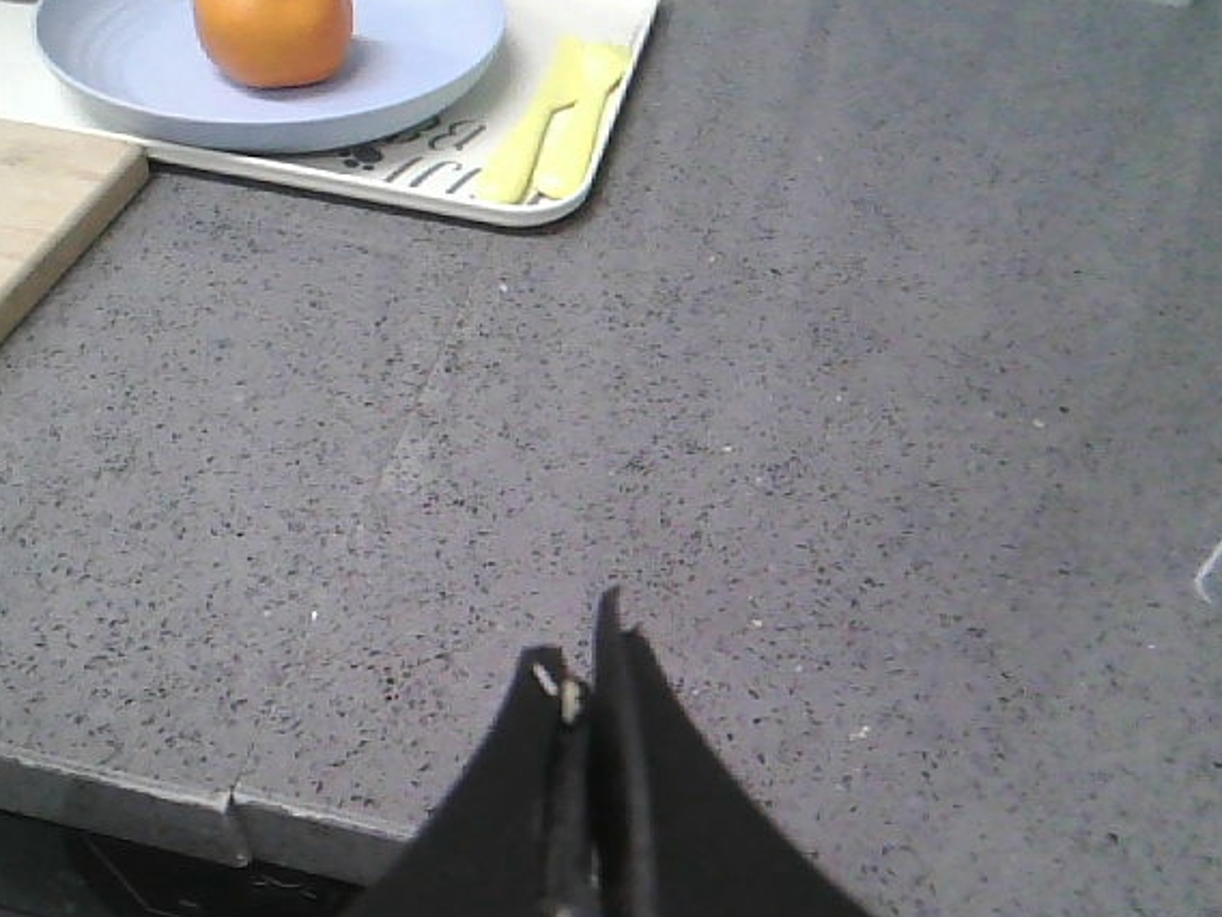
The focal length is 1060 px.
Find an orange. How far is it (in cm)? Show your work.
Pixel: (270, 1)
Opposite edges: (194, 15), (351, 15)
Size in pixels = 351 - 194 = 157 px
True size ≈ 7.2 cm
Depth = focal length * true size / size in pixels = 1060 * 7.2 / 157 = 48.6 cm
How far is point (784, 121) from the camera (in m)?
0.543
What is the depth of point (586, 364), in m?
0.403
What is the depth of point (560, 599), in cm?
32.8
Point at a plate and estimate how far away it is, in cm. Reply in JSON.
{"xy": [112, 22], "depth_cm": 56.1}
